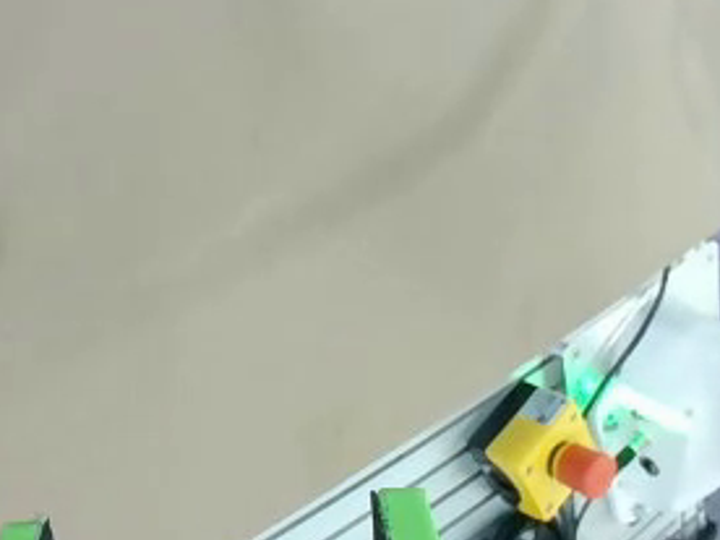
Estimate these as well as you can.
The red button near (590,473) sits 69.9 cm from the camera.
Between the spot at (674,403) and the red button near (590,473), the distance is 13.7 cm.
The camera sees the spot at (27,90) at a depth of 33.2 cm.
